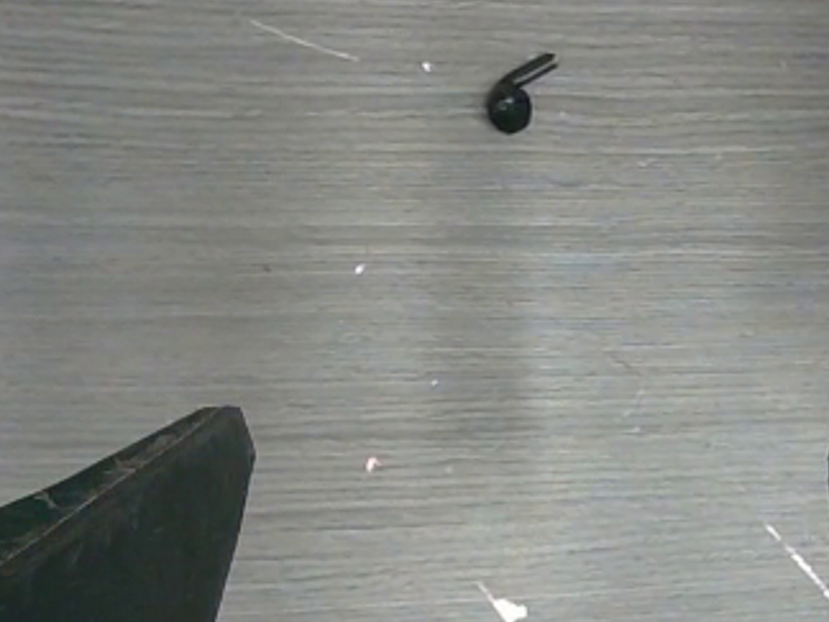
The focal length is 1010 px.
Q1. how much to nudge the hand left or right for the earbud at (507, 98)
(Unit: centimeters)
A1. Left: 1.3 cm.

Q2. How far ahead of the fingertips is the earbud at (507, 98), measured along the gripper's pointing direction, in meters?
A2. About 0.191 m.

